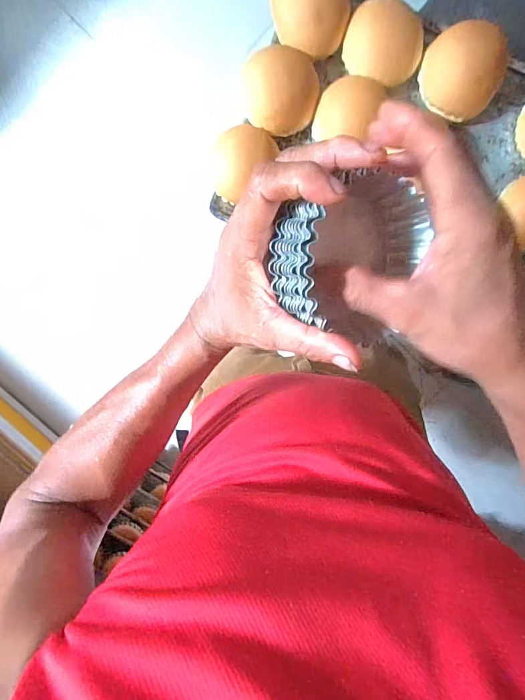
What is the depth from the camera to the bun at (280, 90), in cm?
46.8
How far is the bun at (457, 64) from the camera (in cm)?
47.2
